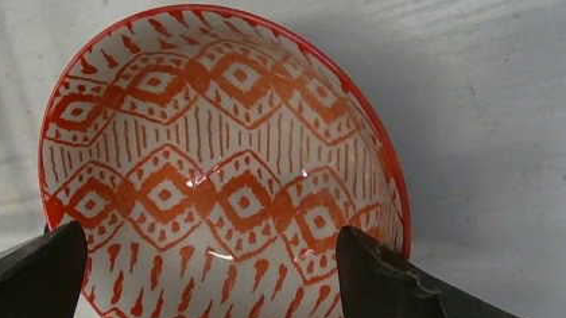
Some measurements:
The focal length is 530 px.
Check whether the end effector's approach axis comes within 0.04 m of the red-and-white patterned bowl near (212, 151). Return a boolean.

True

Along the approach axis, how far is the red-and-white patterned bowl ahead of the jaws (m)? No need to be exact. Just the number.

0.05

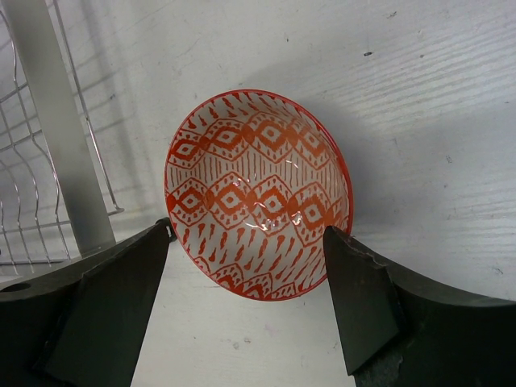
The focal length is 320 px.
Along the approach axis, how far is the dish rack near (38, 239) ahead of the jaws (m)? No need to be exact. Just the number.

0.13

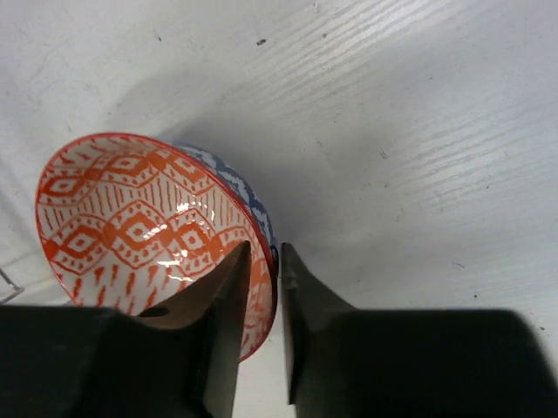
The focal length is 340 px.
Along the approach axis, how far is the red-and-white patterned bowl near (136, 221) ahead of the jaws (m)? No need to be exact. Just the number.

0.03

